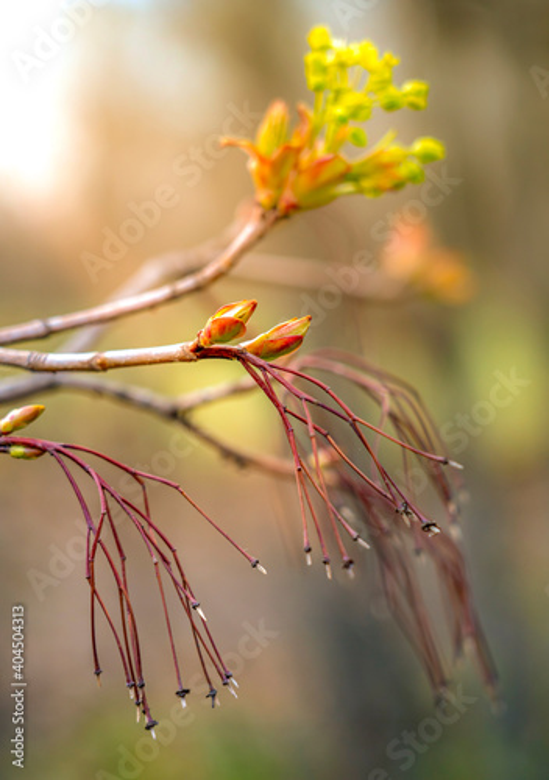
[request] How much does the swollen bud at [279, 339] measure along its longest side? Roughly is fine.
[reply] 1 centimeter.
[request] Judging by the image, how wide do you think the maple flower is? Roughly is fine.
[reply] 4 centimeters.
[request] Can u tell how long the red flower stalk at [375, 492] is
Roughly is fine.
[reply] 9 centimeters.
[request] Test: the red flower stalk at [375, 492] width greater than 2 centimeters? True or false?
[reply] True.
[request] Ranking the swollen bud at [279, 339] and the brown branch at [180, 415] by distance from the camera, which comes out farther?
[reply] The brown branch.
